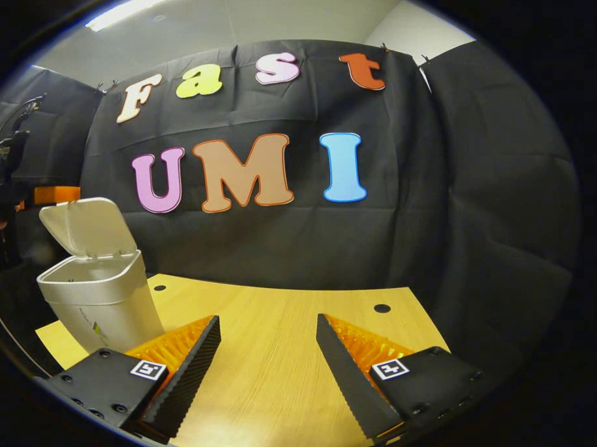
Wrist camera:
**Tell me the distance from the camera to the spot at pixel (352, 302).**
approx. 63.4 cm

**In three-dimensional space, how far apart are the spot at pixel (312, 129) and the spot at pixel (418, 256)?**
approx. 67.7 cm

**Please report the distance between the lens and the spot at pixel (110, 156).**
approx. 70.4 cm

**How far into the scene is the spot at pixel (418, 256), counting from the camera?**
approx. 75.9 cm

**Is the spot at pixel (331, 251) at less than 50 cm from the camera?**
no

